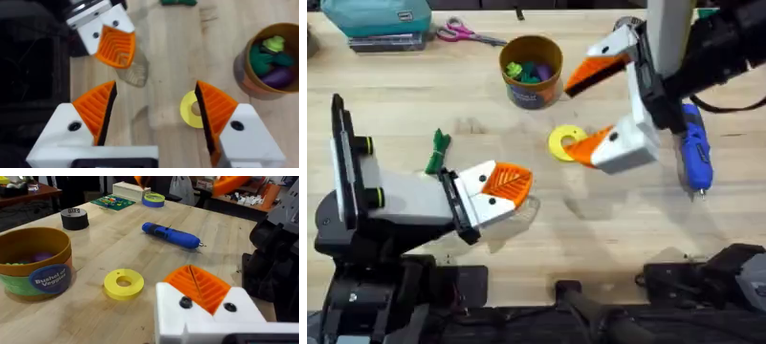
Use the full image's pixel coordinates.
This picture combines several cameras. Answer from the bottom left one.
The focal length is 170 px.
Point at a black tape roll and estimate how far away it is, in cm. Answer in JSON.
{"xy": [74, 218], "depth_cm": 56.9}
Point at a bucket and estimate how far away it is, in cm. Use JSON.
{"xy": [34, 264], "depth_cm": 27.8}
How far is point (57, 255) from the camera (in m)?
0.300
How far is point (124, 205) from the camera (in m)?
0.848
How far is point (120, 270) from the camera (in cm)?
41.5
